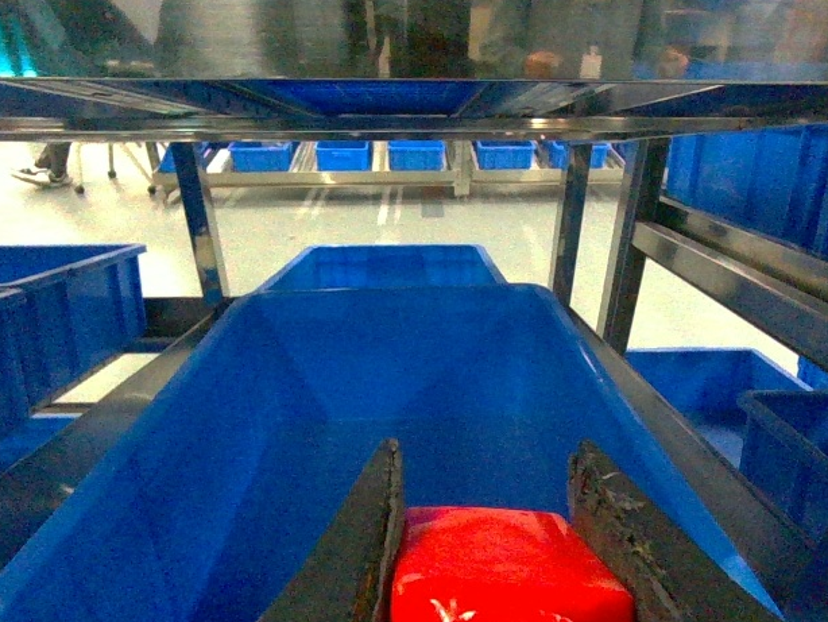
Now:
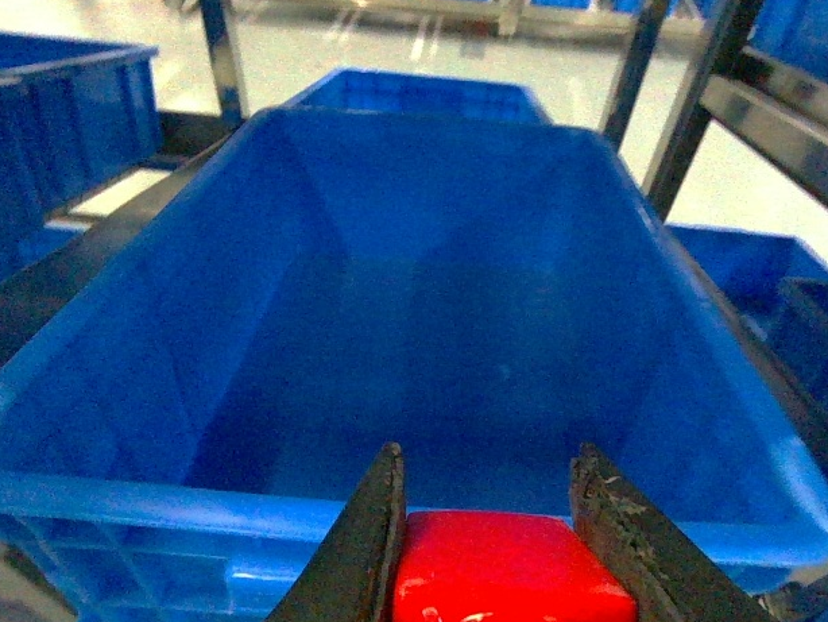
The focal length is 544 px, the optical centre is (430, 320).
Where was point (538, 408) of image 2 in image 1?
hidden
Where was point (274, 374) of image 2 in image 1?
[259, 549]
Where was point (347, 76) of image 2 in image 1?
[318, 252]
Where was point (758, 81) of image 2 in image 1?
[678, 225]
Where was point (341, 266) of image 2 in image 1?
[321, 430]
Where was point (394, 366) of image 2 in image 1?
hidden
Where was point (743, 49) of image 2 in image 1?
[659, 198]
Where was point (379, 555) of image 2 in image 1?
on the gripper
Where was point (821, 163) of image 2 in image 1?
[742, 291]
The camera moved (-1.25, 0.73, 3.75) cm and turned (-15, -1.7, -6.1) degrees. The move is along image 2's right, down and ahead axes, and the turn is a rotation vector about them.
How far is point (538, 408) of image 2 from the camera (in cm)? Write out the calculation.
Same point in image 1: hidden, so can't triangulate
Depth ≈ 46.0 cm
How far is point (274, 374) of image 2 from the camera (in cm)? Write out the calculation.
Same point in image 1: (259, 549)
Lens distortion: small
With the camera's turn undone = (259, 549) rotated by (15, 1.7, 6.1) degrees = (273, 377)
Disparity in y = 377 − 374 = 3 px, too small to triangulate
Depth ≈ 46.1 cm
